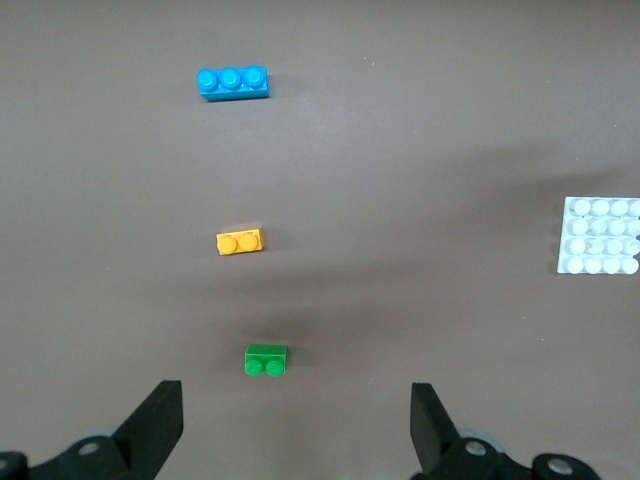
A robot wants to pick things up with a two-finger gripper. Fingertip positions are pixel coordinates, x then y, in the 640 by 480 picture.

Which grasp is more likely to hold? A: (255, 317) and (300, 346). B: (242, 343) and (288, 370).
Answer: B

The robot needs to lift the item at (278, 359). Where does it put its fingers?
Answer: [[265, 379], [266, 337]]

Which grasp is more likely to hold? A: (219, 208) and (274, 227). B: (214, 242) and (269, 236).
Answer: B

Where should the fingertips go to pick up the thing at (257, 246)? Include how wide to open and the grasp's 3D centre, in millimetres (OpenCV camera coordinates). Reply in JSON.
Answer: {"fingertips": [[239, 223], [244, 255]], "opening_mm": 49, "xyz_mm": [-123, -7, 588]}

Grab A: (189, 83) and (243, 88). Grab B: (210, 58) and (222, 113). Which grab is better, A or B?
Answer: B

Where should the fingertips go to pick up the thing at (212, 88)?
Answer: [[233, 65], [236, 103]]

